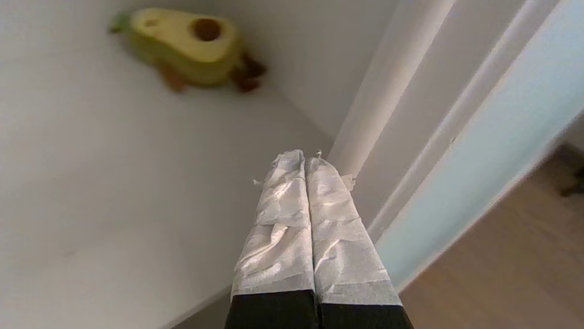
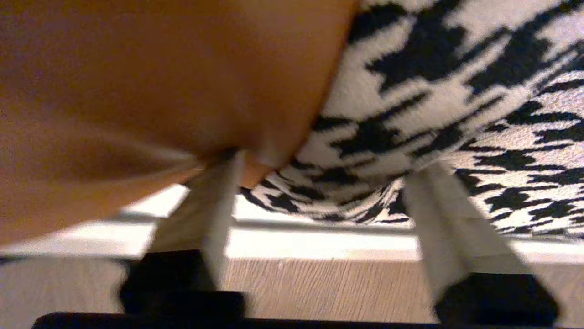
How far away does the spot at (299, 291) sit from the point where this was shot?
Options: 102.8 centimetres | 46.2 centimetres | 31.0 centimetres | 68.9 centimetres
31.0 centimetres
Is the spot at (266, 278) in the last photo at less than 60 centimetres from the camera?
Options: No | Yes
Yes
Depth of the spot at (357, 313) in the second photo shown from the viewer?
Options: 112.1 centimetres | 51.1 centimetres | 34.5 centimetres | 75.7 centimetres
34.5 centimetres
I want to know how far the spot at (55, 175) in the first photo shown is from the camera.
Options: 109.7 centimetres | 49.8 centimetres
49.8 centimetres
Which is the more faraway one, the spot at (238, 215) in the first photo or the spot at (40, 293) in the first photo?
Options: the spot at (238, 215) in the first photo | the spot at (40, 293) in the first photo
the spot at (238, 215) in the first photo
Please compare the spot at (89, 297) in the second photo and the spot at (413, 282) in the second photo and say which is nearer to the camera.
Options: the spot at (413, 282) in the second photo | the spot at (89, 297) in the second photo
the spot at (89, 297) in the second photo
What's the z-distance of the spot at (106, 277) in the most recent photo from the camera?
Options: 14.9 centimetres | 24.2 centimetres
24.2 centimetres
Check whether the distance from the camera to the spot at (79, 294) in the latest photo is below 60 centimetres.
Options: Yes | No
Yes
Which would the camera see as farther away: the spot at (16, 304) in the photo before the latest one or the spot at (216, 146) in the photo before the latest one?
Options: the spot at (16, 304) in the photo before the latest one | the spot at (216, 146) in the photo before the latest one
the spot at (216, 146) in the photo before the latest one
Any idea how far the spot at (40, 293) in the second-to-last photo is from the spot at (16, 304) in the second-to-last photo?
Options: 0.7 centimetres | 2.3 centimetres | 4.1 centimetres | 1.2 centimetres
2.3 centimetres
